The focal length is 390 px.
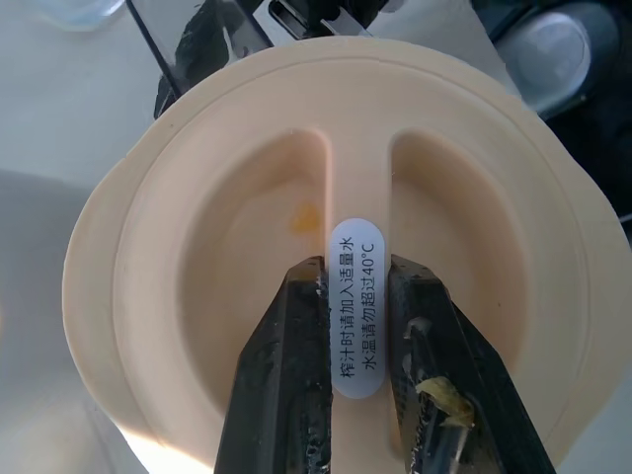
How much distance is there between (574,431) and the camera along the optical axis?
9.2cm

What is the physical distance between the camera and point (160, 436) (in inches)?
3.55

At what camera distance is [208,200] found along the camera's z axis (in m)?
0.102

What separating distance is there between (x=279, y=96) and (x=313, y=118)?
1.2 centimetres

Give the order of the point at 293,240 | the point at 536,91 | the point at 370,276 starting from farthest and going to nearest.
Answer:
the point at 536,91 > the point at 293,240 > the point at 370,276

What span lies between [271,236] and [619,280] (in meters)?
0.093

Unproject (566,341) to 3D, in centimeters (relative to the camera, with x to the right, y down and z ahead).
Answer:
(6.3, 2.6, 9.5)

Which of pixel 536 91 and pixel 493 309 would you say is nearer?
pixel 493 309

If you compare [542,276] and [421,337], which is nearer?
[421,337]

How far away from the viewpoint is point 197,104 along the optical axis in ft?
0.345

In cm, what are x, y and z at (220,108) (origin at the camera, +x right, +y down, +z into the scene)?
(-2.5, -3.5, 10.5)

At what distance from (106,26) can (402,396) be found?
34.0 cm

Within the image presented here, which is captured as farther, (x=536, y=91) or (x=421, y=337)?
(x=536, y=91)

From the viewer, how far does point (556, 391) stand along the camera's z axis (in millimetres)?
94

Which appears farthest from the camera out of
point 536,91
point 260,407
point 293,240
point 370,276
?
point 536,91

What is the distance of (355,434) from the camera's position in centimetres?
8.7

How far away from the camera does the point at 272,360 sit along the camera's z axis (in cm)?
6.4

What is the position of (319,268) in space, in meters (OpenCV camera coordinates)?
(0.001, 0.007, 0.091)

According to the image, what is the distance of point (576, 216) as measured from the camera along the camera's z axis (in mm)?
100

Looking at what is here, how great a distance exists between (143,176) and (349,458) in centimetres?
8.5

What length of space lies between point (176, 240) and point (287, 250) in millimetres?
31

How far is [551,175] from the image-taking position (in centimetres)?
10.3

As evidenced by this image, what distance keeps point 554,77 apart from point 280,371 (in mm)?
376
